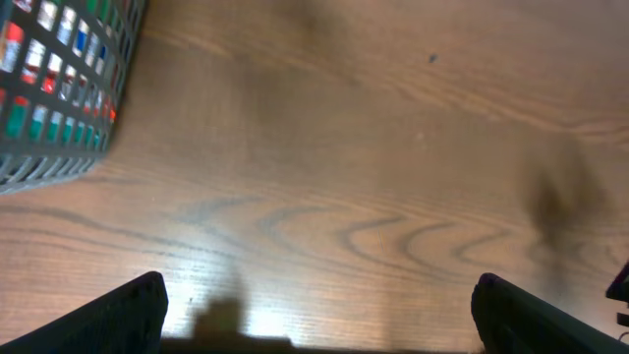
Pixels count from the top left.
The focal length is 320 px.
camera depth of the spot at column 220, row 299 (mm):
419
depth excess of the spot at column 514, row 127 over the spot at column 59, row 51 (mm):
302
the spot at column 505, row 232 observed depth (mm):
517
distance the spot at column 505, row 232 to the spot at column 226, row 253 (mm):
438
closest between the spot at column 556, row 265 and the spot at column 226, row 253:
spot at column 226, row 253
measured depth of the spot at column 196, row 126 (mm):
415
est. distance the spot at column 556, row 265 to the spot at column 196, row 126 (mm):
620
